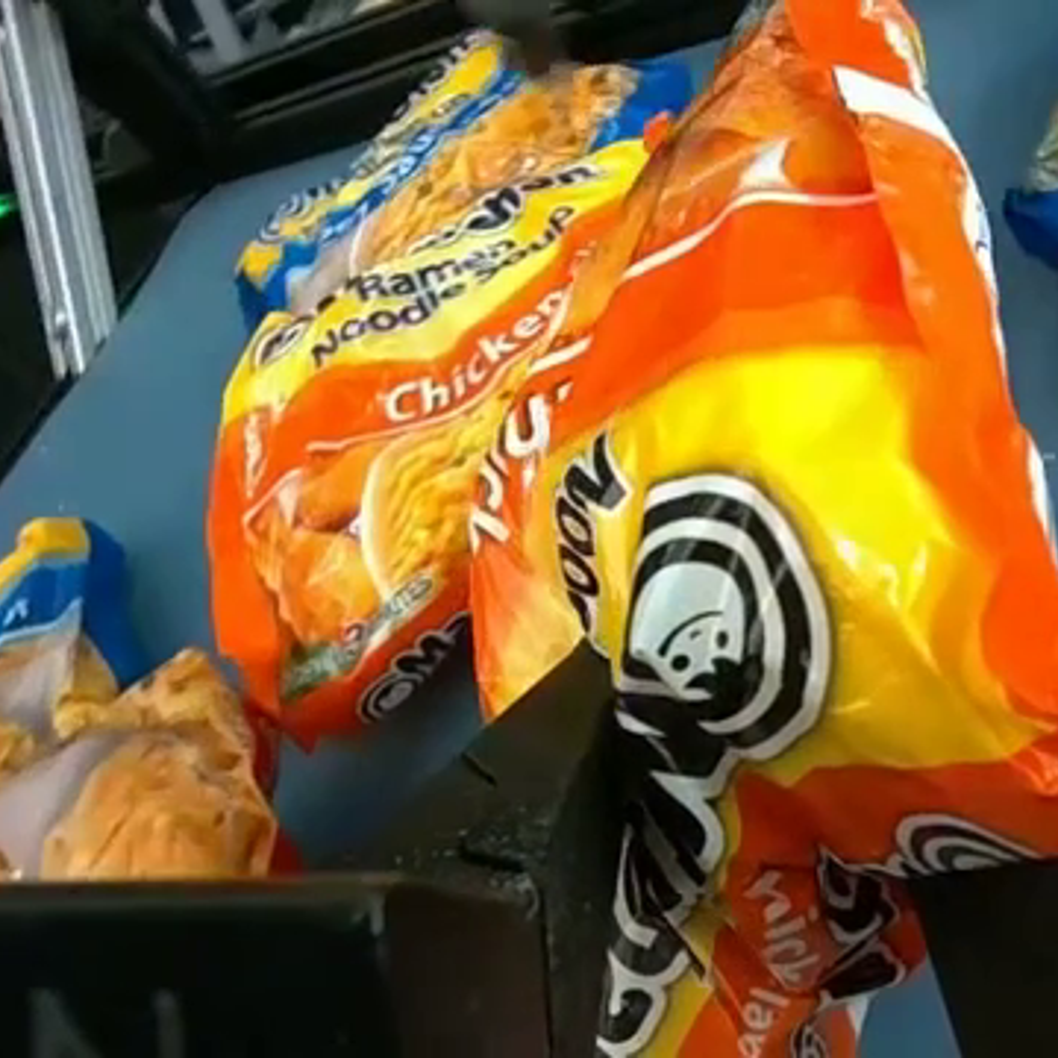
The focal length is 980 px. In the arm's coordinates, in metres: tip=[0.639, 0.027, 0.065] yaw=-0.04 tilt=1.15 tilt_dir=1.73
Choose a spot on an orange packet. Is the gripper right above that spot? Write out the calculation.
Orange packet: at (777, 559)
Spot straight below the gripper: (768, 687)
Error right in the picture: about 0.013 m
Error up in the picture: about -0.014 m (as if seen from straight overhead; perspective puts the point's pixel above the landing spot)
Picture right, in the arm's axes = (cos(yaw), sin(yaw)) = (cos(-0.04), sin(-0.04)) = (0.999, -0.040)
Picture up, in the arm's axes = (-sin(yaw), cos(yaw)) = (0.040, 0.999)
Move = error right * picture right + error up * picture up = 0.013 * (0.999, -0.040) + (-0.014) * (0.040, 0.999) = (0.012, -0.015) m
Goal = tip + move = (0.639, 0.027) + (0.012, -0.015) = (0.651, 0.012) m
Distance to move = sqrt(0.012^2 + (-0.015)^2) = 0.019 m
Lined up (within 0.02 m)? 0.019 < 0.02, so yes
